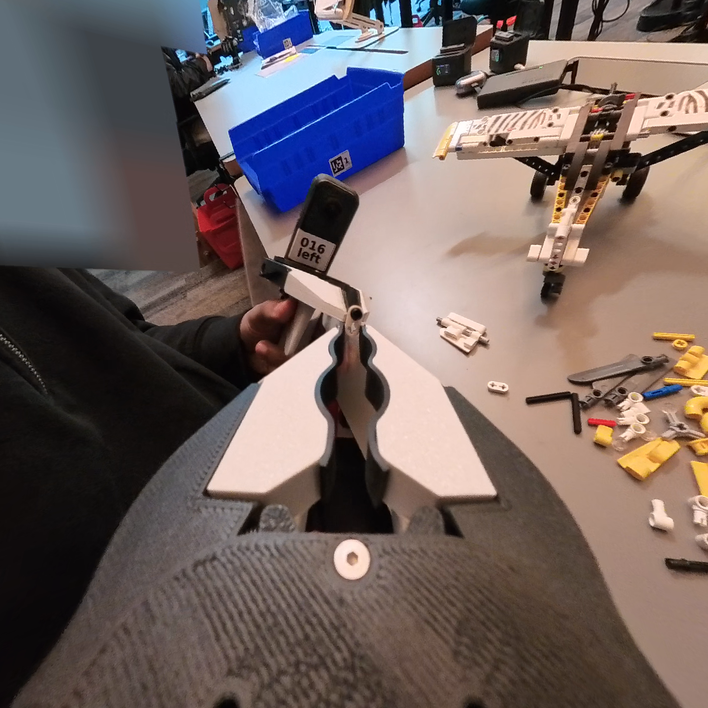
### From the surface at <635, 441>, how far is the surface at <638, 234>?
About 222 millimetres.

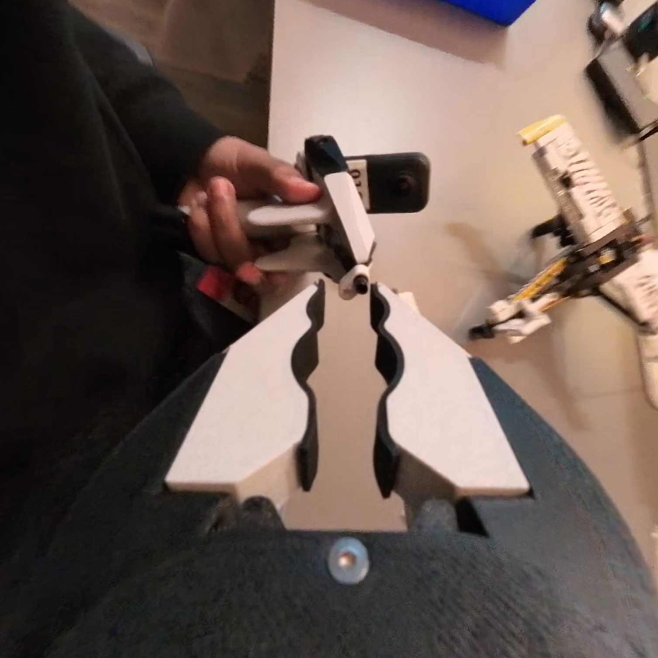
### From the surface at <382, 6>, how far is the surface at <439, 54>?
About 84 millimetres.

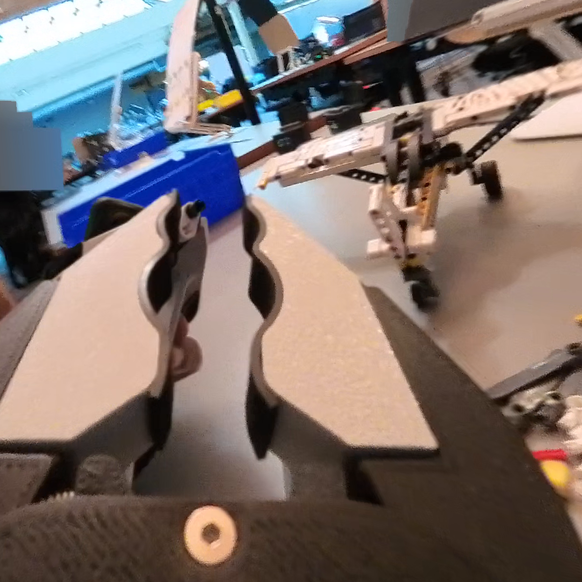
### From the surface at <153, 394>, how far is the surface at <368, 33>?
About 3739 millimetres.

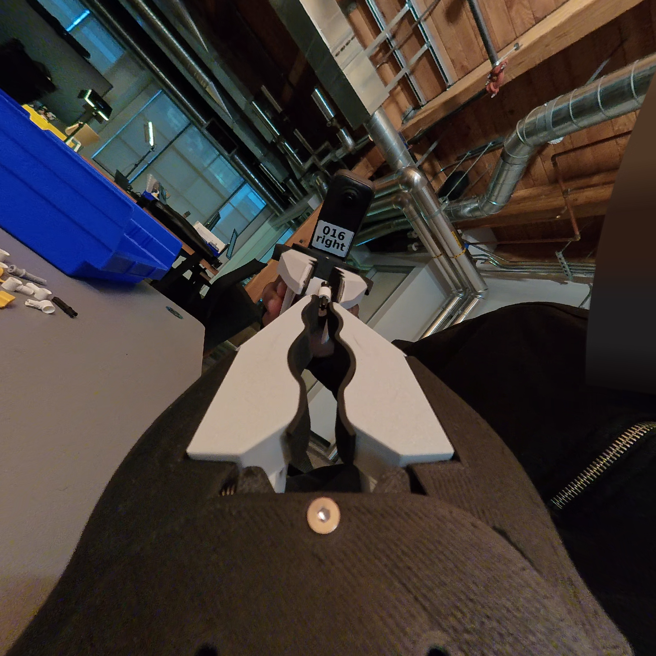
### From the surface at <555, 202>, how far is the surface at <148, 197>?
About 3205 millimetres.

